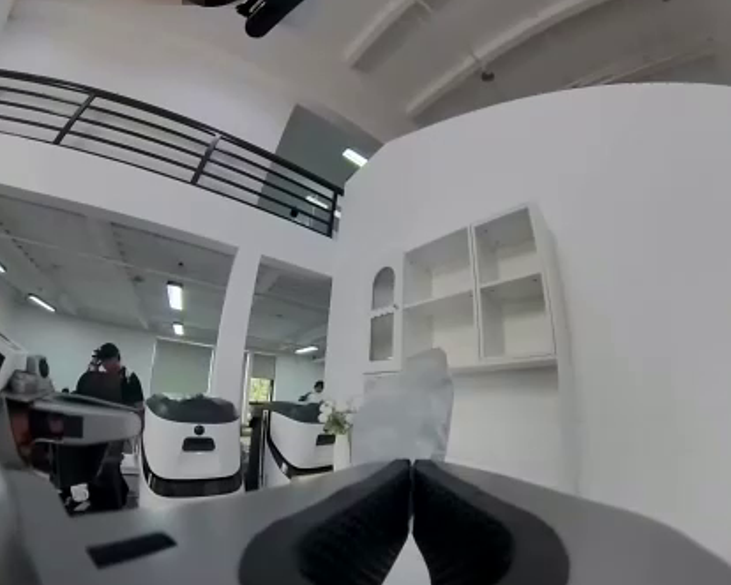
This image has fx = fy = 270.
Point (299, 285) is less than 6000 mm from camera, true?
Yes
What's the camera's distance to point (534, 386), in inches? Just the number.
36.6
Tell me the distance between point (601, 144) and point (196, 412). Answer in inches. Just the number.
94.4
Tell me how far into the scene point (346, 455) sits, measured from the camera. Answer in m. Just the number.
0.996
